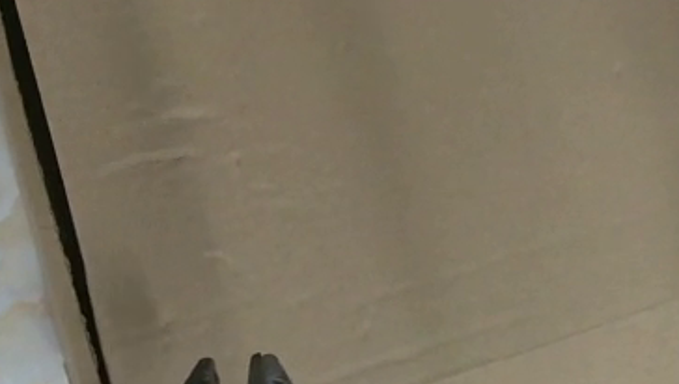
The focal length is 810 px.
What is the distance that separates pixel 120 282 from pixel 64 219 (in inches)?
0.75

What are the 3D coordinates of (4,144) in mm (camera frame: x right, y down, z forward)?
(-99, -14, 231)

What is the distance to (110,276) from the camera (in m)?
0.175

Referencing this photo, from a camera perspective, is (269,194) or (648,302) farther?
(648,302)

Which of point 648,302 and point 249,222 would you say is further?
point 648,302

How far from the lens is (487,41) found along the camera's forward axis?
0.709 ft

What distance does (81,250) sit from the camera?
0.572 ft

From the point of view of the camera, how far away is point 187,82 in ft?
0.608

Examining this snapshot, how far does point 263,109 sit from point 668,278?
0.425 feet

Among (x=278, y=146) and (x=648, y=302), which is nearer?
(x=278, y=146)

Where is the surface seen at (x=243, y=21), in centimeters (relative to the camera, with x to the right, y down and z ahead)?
(-2.3, -3.9, 19.1)

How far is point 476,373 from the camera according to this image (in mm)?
214

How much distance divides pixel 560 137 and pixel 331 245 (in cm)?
7.2

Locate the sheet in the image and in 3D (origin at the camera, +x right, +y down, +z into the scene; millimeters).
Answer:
(480, 103), at (35, -22, 215)

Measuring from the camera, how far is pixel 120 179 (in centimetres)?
17.8

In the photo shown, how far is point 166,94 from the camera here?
18.4 cm

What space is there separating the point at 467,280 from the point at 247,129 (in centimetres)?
7.0

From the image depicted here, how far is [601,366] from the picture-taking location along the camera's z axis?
0.232 meters
